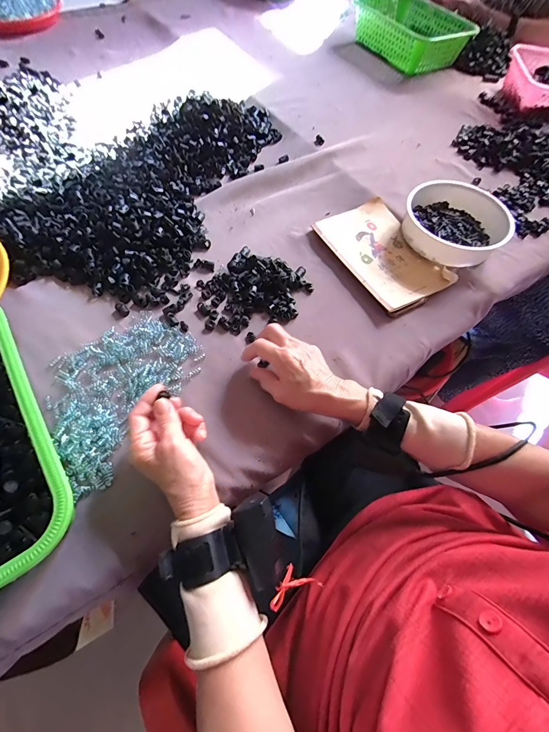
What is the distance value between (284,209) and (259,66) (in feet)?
1.689

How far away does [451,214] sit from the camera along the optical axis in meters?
0.554

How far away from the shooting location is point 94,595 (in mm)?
298

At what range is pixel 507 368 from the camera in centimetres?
75.1

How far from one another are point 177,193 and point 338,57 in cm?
69.6

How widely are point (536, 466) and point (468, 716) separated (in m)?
0.212

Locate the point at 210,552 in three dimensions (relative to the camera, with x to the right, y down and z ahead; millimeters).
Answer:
(-55, 158, 268)

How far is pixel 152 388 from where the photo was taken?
0.330 metres

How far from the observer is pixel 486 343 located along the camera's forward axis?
777 millimetres

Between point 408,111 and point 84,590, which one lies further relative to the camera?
point 408,111

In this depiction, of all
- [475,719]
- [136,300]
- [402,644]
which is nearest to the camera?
[475,719]

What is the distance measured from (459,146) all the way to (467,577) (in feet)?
2.687

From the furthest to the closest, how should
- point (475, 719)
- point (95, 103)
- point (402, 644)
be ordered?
point (95, 103) > point (402, 644) > point (475, 719)

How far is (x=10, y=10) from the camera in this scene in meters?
0.828

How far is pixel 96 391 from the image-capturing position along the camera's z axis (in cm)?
38.5

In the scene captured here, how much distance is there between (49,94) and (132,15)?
0.527m

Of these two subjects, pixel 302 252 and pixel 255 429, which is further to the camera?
pixel 302 252

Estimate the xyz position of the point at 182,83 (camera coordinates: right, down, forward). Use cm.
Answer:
(-21.6, -66.4, 74.2)

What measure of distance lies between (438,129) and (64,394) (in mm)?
933

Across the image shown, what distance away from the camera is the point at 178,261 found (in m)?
0.485

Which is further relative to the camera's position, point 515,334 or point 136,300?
point 515,334

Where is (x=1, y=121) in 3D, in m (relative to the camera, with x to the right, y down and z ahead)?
(-0.528, -0.474, 0.611)

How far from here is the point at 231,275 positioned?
480 mm
